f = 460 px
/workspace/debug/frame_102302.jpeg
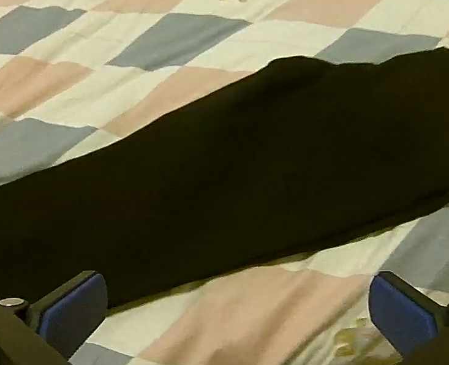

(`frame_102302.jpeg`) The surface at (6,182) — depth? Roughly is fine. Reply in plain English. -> Seen from the camera, the surface at (6,182) lies at a depth of 48 cm.
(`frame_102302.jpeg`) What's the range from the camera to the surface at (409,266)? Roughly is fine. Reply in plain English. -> The z-distance from the camera to the surface at (409,266) is 42 cm.
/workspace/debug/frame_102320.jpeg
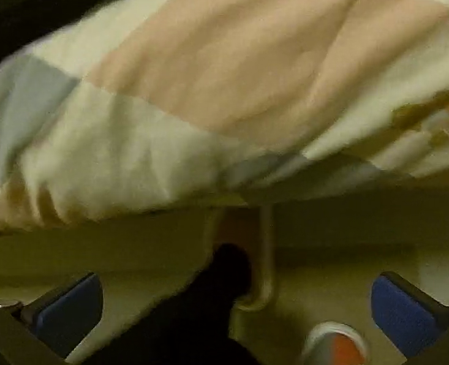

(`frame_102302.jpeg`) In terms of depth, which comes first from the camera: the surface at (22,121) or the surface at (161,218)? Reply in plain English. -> Of the surface at (22,121) and the surface at (161,218), the one in front from the camera's view is the surface at (161,218).
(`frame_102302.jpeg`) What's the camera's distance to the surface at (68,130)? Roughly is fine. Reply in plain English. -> The distance from the camera to the surface at (68,130) is 53 cm.
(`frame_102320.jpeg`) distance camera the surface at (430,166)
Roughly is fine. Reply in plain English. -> The surface at (430,166) lies at roughly 28 cm from the camera.
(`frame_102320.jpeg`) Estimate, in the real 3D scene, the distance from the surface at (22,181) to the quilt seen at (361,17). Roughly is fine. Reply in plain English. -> The actual distance between the surface at (22,181) and the quilt seen at (361,17) is close to 29 cm.
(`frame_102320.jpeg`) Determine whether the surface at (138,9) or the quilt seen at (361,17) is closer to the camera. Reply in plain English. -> Depth-wise, of the surface at (138,9) and the quilt seen at (361,17), the nearer is the quilt seen at (361,17).
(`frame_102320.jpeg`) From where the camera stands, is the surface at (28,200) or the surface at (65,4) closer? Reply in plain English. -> Weighing the surface at (28,200) against the surface at (65,4) for camera distance, the nearer is the surface at (65,4).
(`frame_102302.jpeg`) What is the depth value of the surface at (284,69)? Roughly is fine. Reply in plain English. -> The camera sees the surface at (284,69) at a depth of 49 cm.
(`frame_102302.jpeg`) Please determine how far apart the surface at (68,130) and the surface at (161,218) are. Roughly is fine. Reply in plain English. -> The distance of the surface at (68,130) from the surface at (161,218) is about 18 cm.
